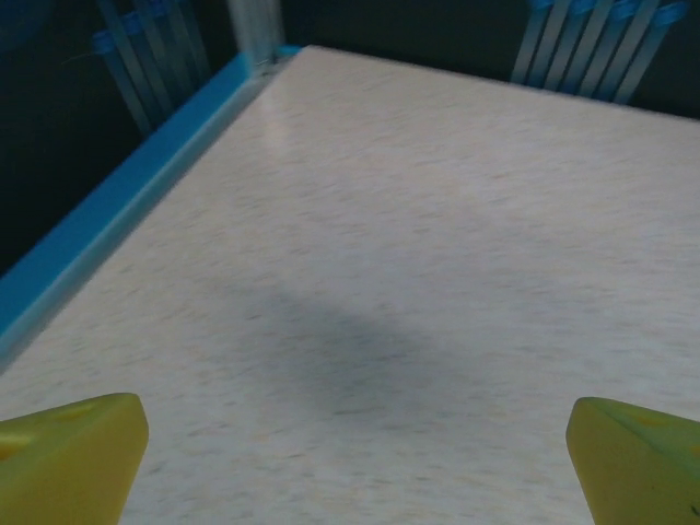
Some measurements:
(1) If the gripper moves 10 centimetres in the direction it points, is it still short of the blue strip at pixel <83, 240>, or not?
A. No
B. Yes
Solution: B
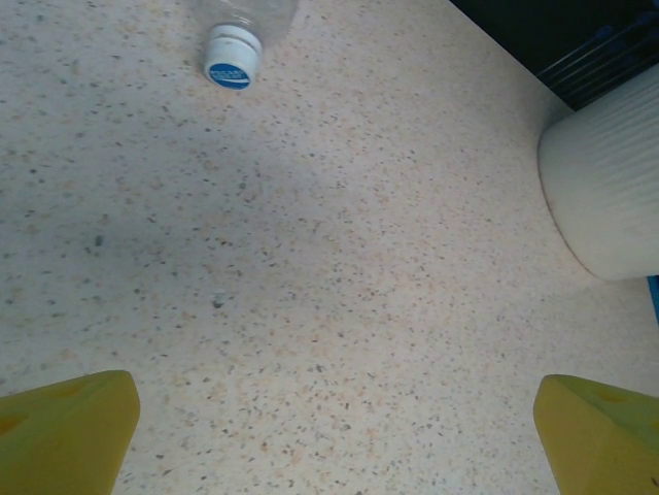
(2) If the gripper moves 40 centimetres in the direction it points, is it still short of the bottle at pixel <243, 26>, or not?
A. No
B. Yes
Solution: A
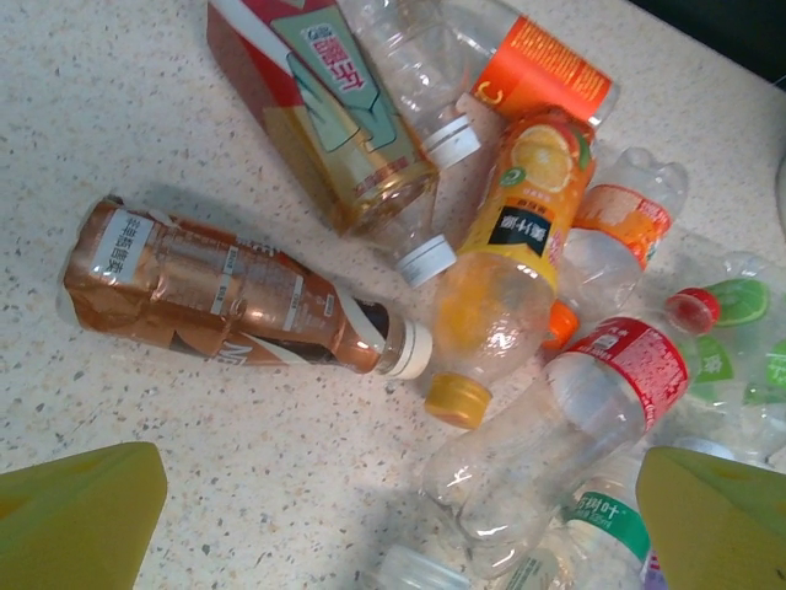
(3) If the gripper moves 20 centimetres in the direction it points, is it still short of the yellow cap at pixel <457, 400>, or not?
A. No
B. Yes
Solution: A
